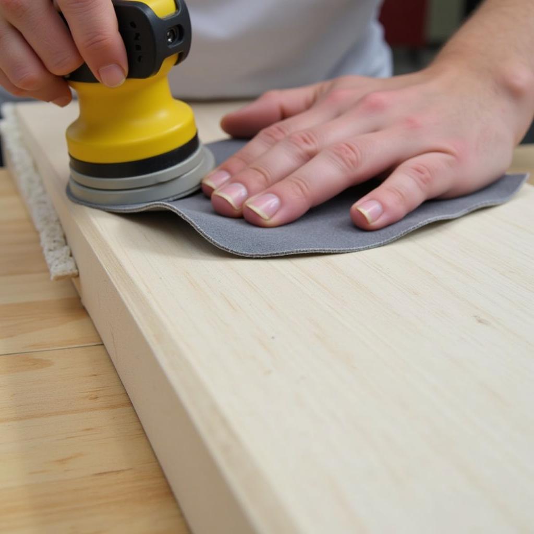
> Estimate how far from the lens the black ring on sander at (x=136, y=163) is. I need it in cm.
63 centimetres
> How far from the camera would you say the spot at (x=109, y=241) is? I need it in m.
0.59 metres
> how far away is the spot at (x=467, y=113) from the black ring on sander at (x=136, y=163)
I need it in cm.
23 centimetres
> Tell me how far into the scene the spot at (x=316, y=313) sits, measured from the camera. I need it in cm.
53 centimetres
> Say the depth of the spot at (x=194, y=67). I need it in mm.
901 millimetres
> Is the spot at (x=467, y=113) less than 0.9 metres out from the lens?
yep
